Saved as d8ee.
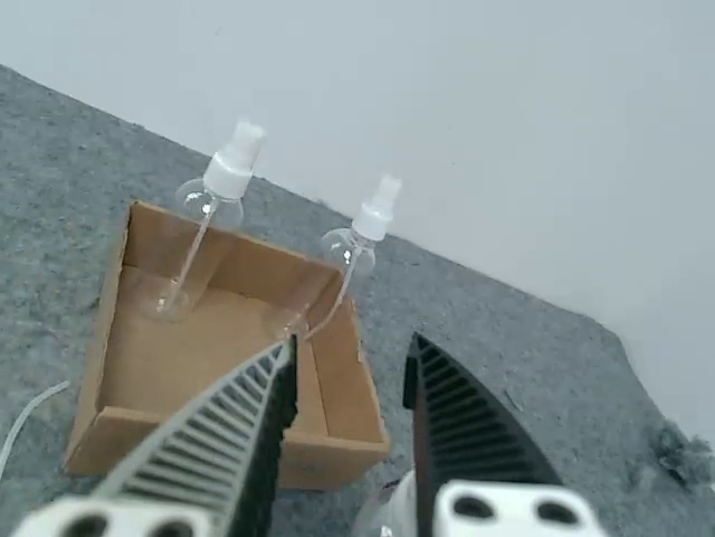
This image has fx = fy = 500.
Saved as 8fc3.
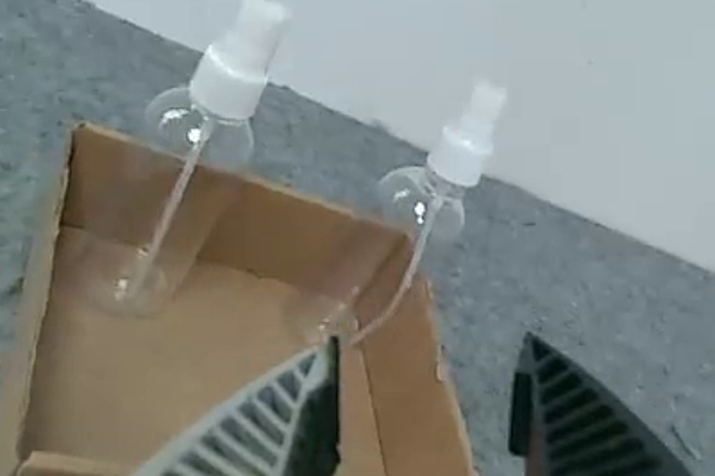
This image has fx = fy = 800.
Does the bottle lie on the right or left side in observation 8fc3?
Left.
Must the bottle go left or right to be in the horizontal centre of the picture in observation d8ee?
Right.
